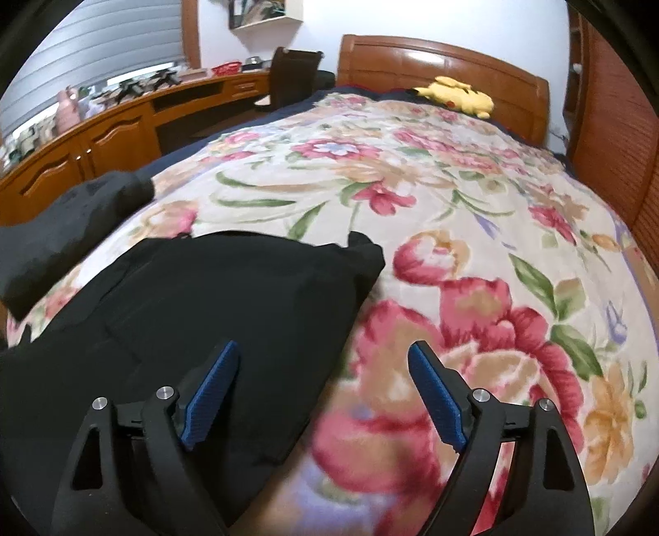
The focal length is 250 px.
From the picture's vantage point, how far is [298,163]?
48.0 centimetres

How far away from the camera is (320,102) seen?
1.153 m

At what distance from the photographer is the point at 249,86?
1.295 m

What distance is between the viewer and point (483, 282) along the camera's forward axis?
0.832ft

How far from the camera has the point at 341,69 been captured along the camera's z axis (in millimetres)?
1350

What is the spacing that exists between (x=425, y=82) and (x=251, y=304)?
1758mm

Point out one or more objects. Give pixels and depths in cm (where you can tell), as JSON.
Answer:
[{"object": "floral fleece blanket", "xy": [474, 214], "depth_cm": 35.9}, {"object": "dark chair", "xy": [294, 68], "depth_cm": 98.2}, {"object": "long wooden desk", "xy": [124, 127]}]

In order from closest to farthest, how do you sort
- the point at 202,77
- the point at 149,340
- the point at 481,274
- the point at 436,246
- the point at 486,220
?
the point at 149,340 < the point at 481,274 < the point at 436,246 < the point at 486,220 < the point at 202,77

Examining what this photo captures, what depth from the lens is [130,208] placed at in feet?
1.179

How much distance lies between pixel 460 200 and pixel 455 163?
0.786 ft

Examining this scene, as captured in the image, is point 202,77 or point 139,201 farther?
point 202,77

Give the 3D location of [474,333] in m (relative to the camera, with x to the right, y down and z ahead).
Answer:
(0.145, 0.057, 0.206)

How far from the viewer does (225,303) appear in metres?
0.142

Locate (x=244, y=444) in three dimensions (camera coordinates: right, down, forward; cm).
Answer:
(-3.7, 8.1, 9.7)

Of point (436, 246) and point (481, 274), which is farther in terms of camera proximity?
point (436, 246)

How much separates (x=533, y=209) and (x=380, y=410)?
51.9 centimetres

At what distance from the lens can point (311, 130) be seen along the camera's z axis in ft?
2.297
